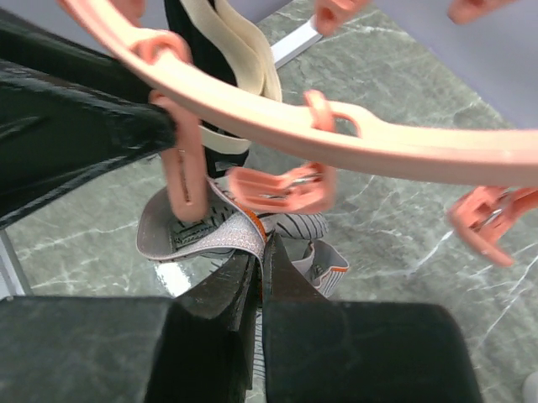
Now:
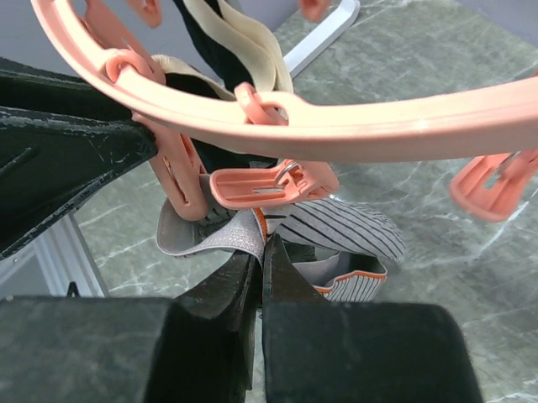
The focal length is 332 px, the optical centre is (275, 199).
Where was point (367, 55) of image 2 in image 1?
[331, 72]
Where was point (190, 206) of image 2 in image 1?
[192, 206]
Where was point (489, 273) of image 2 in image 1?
[424, 286]
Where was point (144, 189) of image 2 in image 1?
hidden
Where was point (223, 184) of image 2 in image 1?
[246, 189]
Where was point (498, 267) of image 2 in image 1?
[431, 281]
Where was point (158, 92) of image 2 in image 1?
[203, 87]
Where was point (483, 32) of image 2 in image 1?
[432, 69]
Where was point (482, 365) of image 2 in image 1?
hidden
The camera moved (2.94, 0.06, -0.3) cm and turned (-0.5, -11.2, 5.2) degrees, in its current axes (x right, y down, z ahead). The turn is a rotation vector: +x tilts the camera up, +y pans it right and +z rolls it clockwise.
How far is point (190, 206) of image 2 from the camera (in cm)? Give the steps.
In image 1: (192, 206)
Lens distortion: small
With the camera's turn undone = (192, 206) rotated by (0.5, 11.2, -5.2) degrees = (259, 207)
Disparity in x = 259 - 190 = 69 px
Pixels from centre = 259 - 275 = -16 px
Depth = (focal length * move right - pixels from centre * move ahead) / disparity = (332 * 2.94 - (-16) * (-0.3)) / 69 = (976.08 - 4.8) / 69 = 971.28 / 69 = 14.1 cm
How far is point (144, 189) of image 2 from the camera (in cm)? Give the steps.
In image 1: hidden, so can't triangulate
Depth by eye ≈ 57.0 cm
